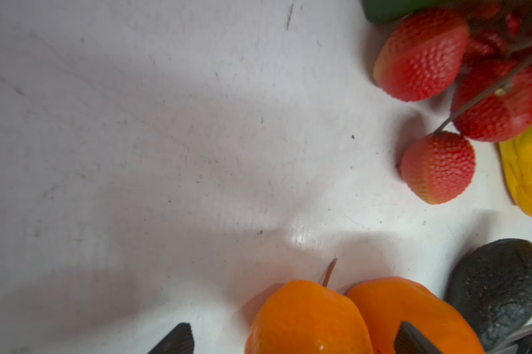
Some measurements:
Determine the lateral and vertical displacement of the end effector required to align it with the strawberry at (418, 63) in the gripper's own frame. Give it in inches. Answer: right 2.2 inches; up 3.7 inches
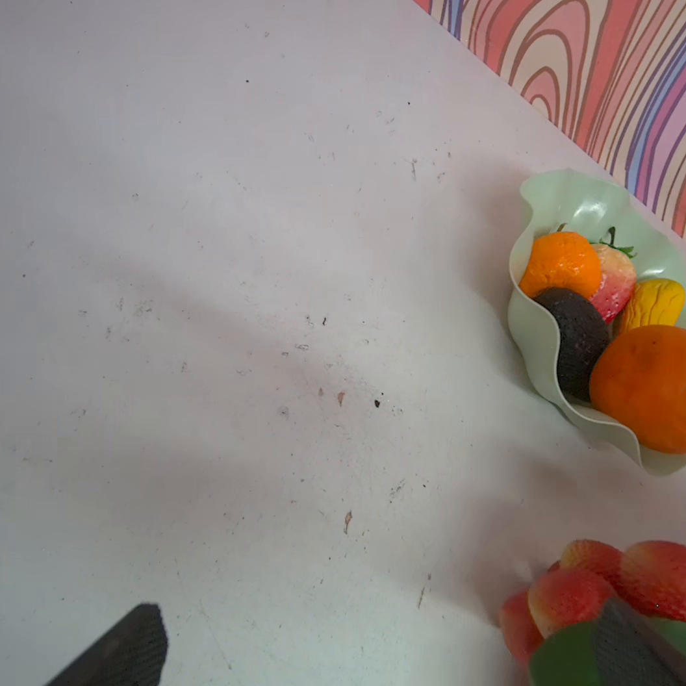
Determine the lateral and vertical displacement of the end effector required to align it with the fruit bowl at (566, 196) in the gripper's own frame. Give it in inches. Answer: right 6.2 inches; up 2.2 inches
